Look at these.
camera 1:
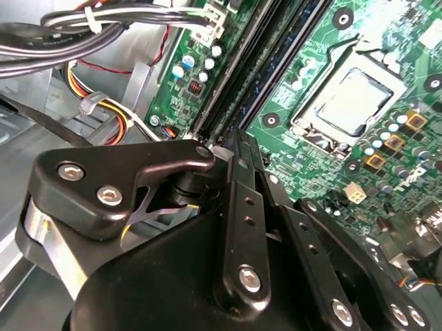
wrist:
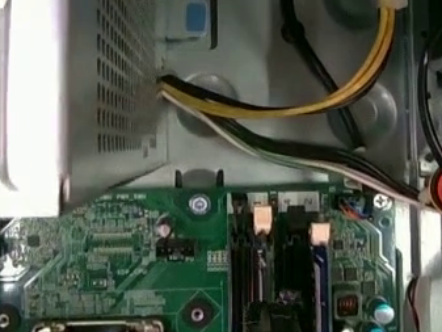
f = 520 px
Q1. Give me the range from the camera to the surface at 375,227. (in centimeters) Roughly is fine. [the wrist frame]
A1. 21cm

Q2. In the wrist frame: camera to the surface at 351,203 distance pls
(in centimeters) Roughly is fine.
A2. 20cm

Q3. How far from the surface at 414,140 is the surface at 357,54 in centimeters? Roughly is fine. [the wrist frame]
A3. 4cm

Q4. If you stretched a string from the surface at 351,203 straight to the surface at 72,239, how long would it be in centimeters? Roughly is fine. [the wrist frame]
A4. 11cm

